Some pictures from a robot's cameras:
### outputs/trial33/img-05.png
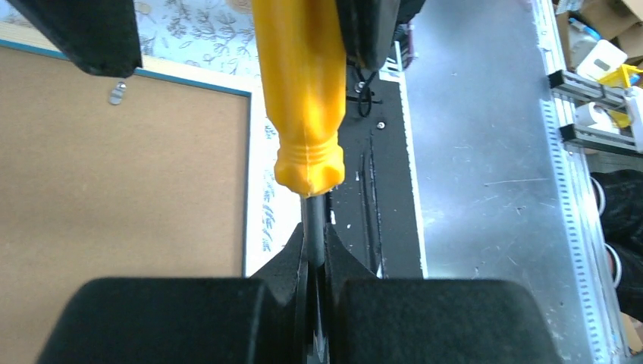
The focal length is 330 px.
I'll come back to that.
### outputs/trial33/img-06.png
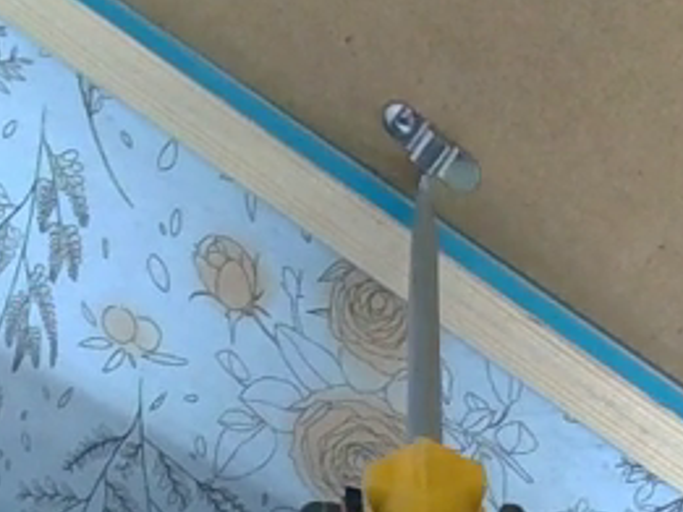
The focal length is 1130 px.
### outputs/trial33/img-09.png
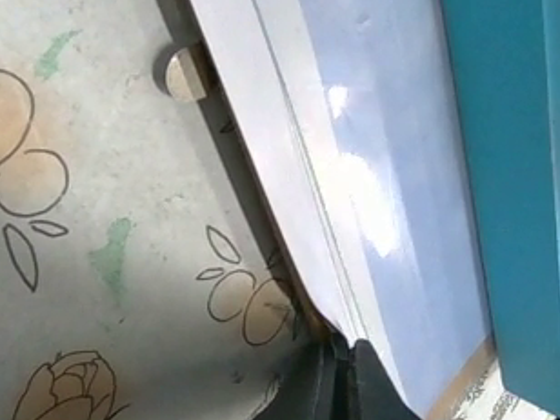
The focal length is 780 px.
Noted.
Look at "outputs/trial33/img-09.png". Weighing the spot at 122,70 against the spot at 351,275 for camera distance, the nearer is the spot at 122,70.
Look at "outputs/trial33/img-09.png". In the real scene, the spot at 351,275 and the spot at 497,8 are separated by five centimetres, point to point.
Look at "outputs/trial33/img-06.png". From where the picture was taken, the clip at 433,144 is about twenty-three centimetres away.
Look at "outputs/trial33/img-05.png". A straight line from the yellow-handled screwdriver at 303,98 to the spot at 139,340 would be six centimetres long.
